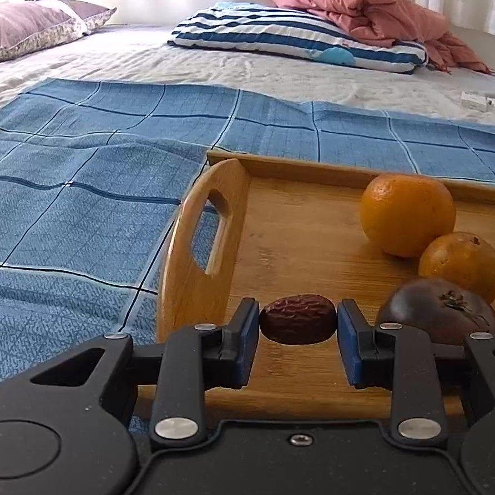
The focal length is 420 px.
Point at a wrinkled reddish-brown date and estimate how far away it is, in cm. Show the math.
Position in the image: (297, 327)
Endpoints: (296, 295), (300, 345)
Span in pixels = sqrt((300 - 296)^2 + (345 - 295)^2) = 50 px
Real span ≈ 1.8 cm
Depth = focal length * real span / span in pixels = 420 * 1.8 / 50 = 15.1 cm
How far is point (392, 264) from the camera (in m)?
0.29
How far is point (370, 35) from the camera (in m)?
1.05
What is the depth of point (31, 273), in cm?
22.7
